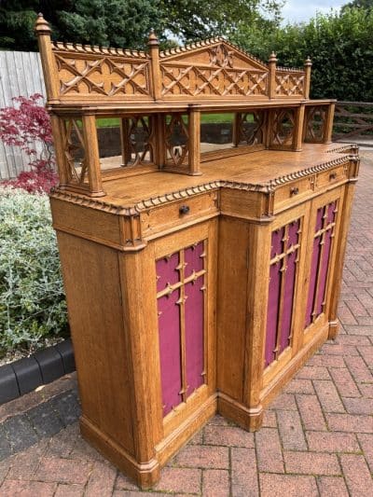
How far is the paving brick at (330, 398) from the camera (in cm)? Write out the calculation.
Endpoints: (321, 381), (335, 412)
Actual size ≈ 24.6 cm
Size in the image = √((335 − 321)² + (412 − 381)²) = 34 px
Focal length ≈ 390 px
Depth = focal length × actual size ÷ size in the image = 390 × 24.6 ÷ 34 = 282.2 cm
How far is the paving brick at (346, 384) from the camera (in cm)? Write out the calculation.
Endpoints: (335, 368), (352, 396)
Actual size ≈ 25.0 cm
Size in the image = √((352 − 335)² + (396 − 368)²) = 33 px
Depth = focal length × actual size ÷ size in the image = 390 × 25.0 ÷ 33 = 295.5 cm
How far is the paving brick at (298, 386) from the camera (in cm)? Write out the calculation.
Endpoints: (283, 391), (313, 390)
Actual size ≈ 22.4 cm
Size in the image = √((313 − 283)² + (391 − 390)²) = 30 px
Depth = focal length × actual size ÷ size in the image = 390 × 22.4 ÷ 30 = 291.2 cm
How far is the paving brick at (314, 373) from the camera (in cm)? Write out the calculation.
Endpoints: (296, 375), (329, 375)
Actual size ≈ 26.1 cm
Size in the image = 329 − 296 = 33 px
Depth = focal length × actual size ÷ size in the image = 390 × 26.1 ÷ 33 = 308.5 cm
